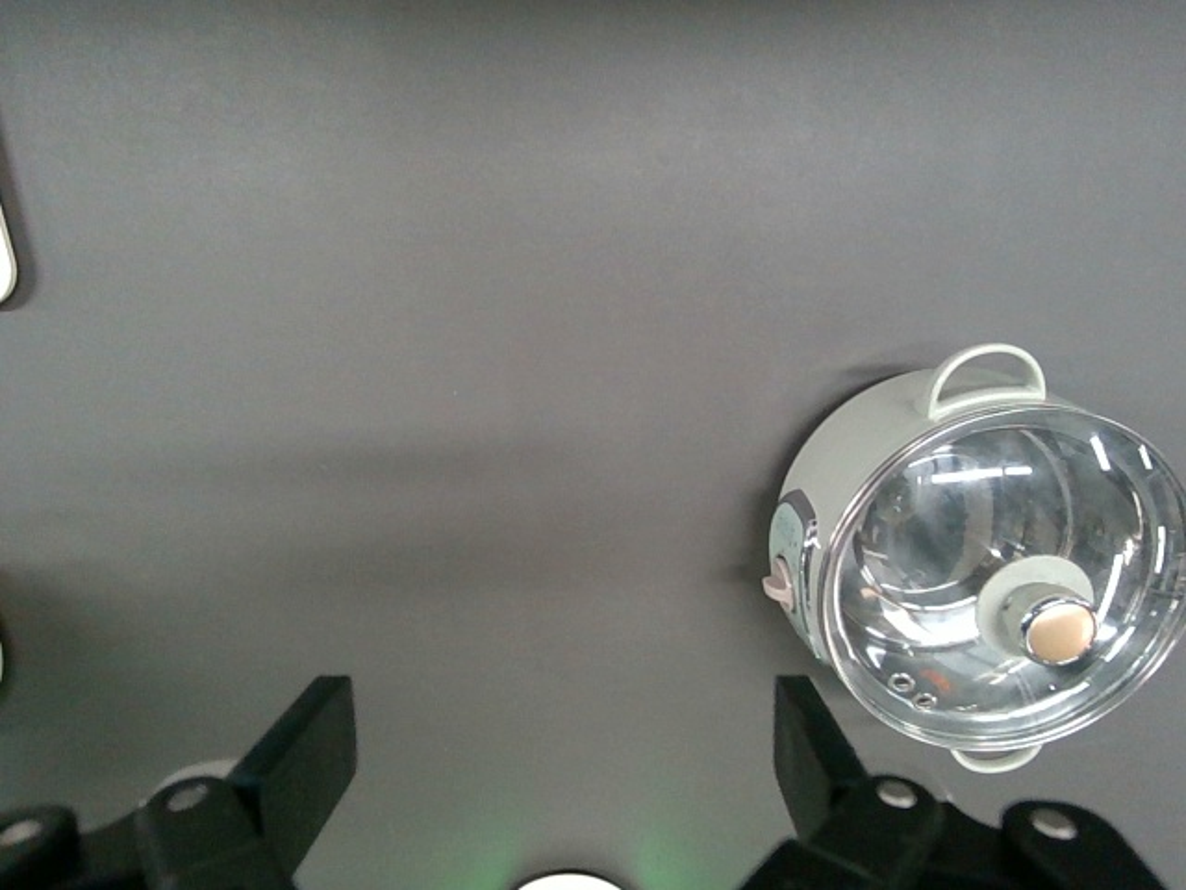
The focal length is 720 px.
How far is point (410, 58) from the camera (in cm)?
49.5
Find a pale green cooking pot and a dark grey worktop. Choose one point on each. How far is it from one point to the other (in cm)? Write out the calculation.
Pale green cooking pot: pixel (966, 557), depth: about 55.2 cm
Dark grey worktop: pixel (462, 373), depth: about 55.5 cm
Difference in the image plane: about 41.5 cm
Depth difference = 55.5 - 55.2 = 0.3 cm
Straight-line distance = sqrt(difference in the image plane^2 + depth difference^2) = sqrt(41.5^2 + 0.3^2) = 41.5 cm
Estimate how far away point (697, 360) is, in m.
0.55
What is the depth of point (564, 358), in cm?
55.1
